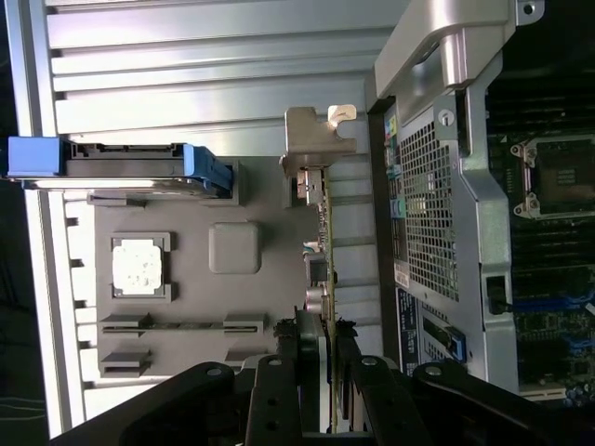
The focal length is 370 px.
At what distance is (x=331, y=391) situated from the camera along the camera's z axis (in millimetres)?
133

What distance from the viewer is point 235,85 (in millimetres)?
348

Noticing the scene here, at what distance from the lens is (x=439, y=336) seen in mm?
272

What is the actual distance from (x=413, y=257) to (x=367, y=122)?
132 millimetres

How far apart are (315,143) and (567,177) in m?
0.315

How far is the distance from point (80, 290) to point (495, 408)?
0.370m

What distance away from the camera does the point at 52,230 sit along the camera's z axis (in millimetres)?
348

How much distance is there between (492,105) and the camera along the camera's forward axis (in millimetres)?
328

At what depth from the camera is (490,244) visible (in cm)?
18.5

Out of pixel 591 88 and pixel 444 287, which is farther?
pixel 591 88

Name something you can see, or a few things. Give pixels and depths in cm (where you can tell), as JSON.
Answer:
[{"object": "open computer case", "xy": [438, 186], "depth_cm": 22.8}, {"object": "green memory stick", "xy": [177, 324], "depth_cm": 33.8}, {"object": "hard drive", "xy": [121, 165], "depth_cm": 19.4}, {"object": "silver bracket", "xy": [312, 141], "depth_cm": 13.4}, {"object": "grey tray", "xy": [269, 208], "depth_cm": 34.6}, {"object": "gpu", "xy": [327, 244]}]

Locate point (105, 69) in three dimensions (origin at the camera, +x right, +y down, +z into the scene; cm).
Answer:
(-18.2, -15.1, 34.6)

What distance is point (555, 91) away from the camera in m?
0.331

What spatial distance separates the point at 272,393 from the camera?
89mm

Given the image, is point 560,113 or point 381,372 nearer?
point 381,372

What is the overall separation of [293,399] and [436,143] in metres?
0.189

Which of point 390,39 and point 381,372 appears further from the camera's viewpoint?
point 390,39

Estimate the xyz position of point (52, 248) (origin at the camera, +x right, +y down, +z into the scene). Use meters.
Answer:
(-0.235, 0.020, 0.349)
